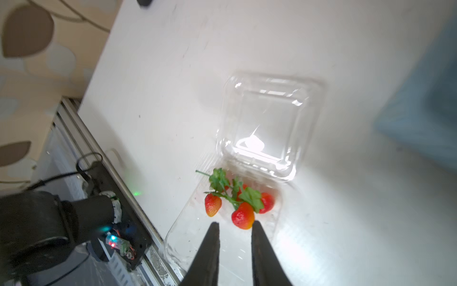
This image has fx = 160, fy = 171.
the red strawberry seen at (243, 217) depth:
16.9 cm.
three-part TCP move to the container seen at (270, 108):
Right by 4.8 cm / up by 3.5 cm / forward by 12.6 cm.
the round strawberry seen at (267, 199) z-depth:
17.9 cm.
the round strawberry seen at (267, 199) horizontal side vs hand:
Right.
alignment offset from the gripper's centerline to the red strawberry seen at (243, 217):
Right by 1.4 cm / down by 5.5 cm.
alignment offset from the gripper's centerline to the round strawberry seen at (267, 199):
Right by 4.2 cm / down by 4.6 cm.
